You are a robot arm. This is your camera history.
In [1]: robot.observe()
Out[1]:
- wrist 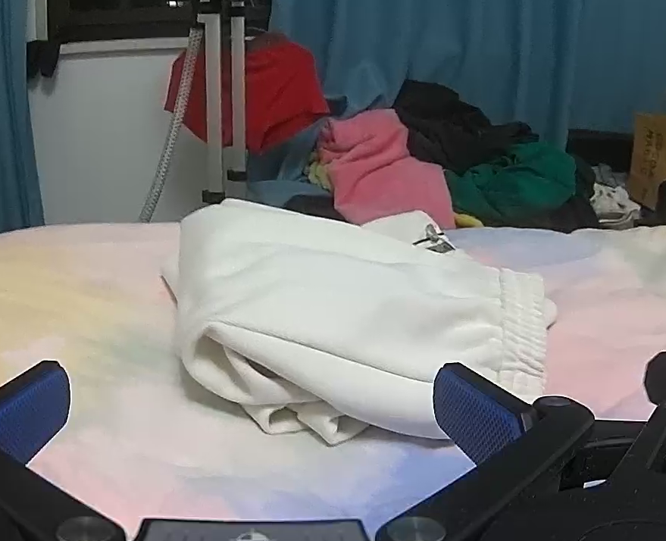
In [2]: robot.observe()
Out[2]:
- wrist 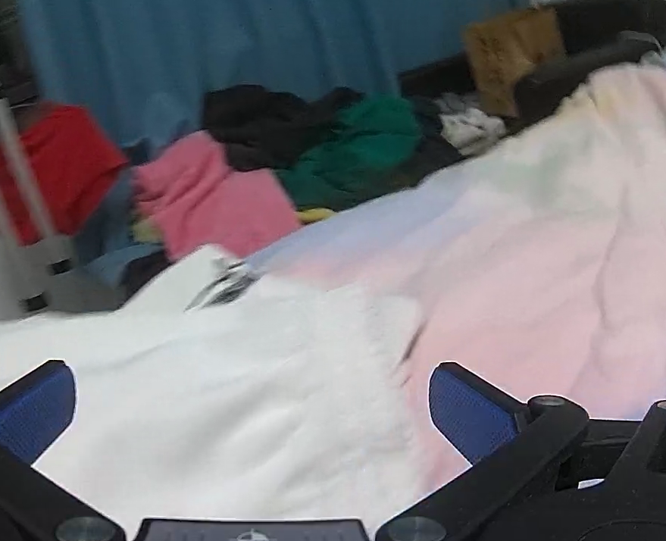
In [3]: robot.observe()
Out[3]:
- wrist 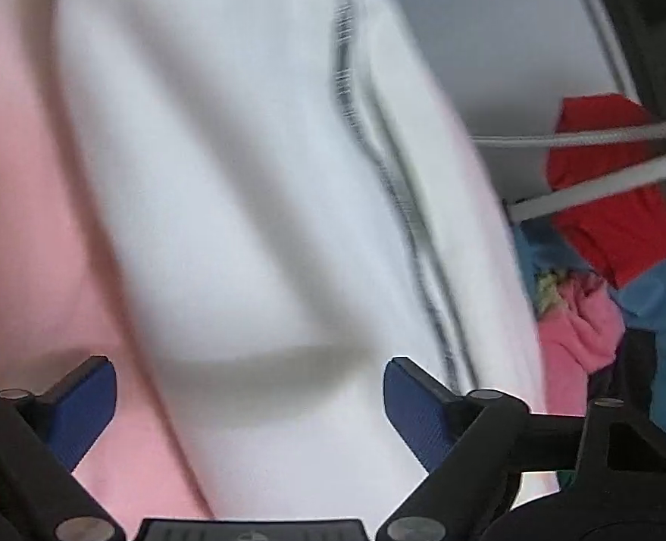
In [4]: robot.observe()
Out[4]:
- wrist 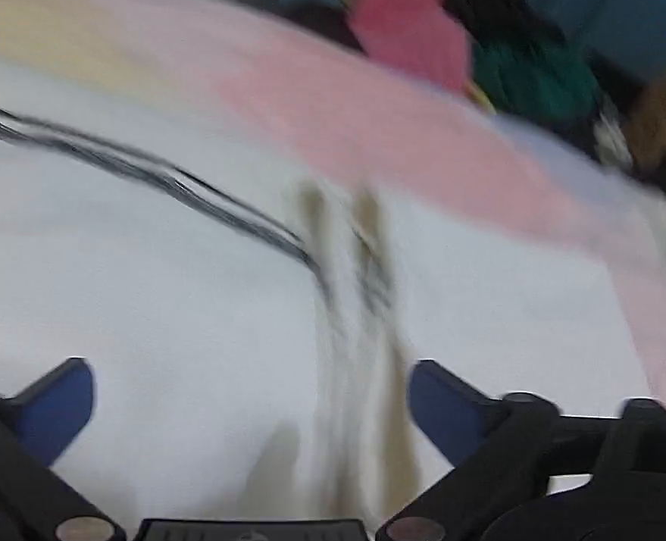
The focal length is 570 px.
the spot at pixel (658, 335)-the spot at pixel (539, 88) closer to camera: the spot at pixel (658, 335)
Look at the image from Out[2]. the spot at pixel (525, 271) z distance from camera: 43 cm
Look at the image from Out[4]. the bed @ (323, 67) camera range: 51 cm
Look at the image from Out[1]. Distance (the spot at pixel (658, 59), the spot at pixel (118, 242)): 175 cm
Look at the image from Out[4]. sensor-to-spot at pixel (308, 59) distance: 50 cm
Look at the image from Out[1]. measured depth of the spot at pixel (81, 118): 155 cm
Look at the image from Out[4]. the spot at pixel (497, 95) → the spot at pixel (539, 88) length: 10 cm
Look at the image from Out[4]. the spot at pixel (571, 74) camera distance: 121 cm
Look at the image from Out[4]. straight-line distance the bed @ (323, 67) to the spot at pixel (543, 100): 85 cm
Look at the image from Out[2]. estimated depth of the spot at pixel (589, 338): 35 cm
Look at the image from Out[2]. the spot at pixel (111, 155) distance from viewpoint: 119 cm
